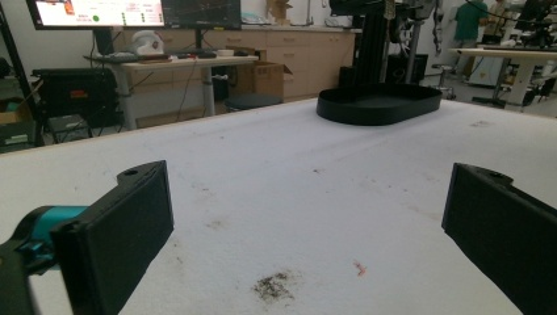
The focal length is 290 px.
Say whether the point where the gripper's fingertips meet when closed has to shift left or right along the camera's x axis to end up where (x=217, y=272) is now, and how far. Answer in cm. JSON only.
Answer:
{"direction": "left", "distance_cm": 4.7}

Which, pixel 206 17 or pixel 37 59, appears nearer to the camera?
pixel 206 17

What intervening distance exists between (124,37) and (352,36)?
86.64 inches

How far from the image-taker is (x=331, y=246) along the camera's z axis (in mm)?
203

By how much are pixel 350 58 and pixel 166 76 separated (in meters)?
1.990

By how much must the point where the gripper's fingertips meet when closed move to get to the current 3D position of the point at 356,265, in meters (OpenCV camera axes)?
(0.041, 0.063, 0.072)

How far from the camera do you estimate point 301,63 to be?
8.760 ft

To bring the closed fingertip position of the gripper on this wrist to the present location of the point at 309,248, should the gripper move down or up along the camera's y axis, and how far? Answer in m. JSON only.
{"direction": "down", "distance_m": 0.056}

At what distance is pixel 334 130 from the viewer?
1.536 feet

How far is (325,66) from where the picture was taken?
9.381 feet

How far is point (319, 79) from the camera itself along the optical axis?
9.417 feet

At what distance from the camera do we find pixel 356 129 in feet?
1.541

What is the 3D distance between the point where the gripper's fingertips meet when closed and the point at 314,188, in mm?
173

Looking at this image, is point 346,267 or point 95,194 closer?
point 346,267

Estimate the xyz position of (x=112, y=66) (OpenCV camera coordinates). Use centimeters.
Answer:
(-91.6, -50.5, 155.9)

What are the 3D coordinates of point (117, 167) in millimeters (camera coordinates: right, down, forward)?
(-177, 11, 312)

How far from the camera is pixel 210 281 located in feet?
0.553

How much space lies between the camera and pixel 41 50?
80.98 inches

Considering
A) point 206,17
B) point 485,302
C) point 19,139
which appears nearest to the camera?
point 485,302

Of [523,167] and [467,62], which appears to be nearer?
[523,167]

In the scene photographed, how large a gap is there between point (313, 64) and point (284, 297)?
2.798 m

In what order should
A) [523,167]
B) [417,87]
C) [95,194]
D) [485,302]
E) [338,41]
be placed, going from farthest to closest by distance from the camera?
[338,41]
[417,87]
[523,167]
[95,194]
[485,302]

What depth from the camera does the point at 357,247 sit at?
0.203 m

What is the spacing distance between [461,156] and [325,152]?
180 mm

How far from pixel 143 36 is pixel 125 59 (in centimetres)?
19.6

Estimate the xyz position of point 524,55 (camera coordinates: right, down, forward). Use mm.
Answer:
(1375, -571, 1582)

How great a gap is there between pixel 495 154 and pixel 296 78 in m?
2.432
